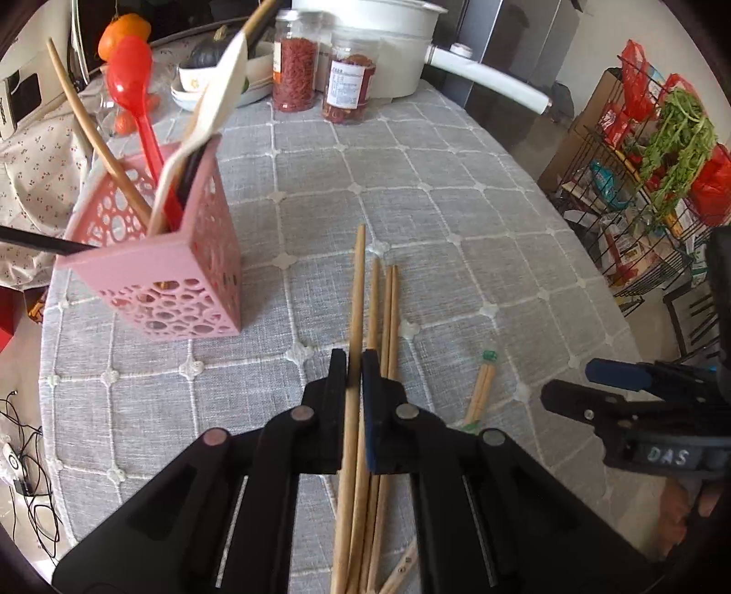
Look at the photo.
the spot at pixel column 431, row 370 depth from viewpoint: 17.1 cm
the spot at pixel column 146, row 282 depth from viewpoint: 10.1 cm
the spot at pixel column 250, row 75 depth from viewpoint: 26.1 cm
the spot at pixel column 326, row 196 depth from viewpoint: 23.8 cm
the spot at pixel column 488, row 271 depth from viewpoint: 21.9 cm
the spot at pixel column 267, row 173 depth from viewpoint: 24.5 cm
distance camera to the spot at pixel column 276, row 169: 25.0 cm
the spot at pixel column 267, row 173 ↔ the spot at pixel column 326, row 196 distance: 6.5 cm
